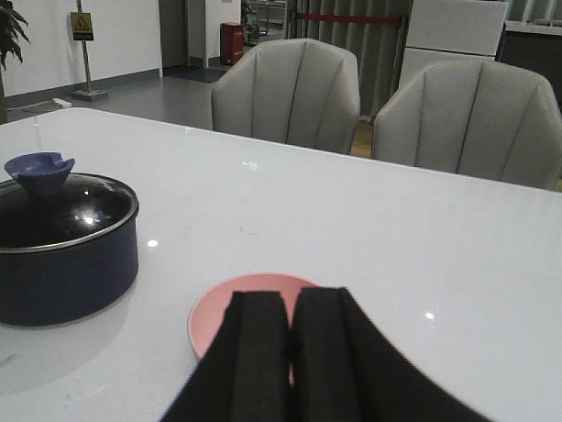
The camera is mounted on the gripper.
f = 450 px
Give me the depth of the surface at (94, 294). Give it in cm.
44.0 centimetres

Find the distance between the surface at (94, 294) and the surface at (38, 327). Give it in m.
0.058 metres

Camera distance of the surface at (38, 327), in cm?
43.1 centimetres

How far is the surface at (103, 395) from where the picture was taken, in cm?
36.8 centimetres

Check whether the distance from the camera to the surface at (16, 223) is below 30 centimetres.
No

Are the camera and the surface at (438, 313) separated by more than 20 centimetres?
Yes

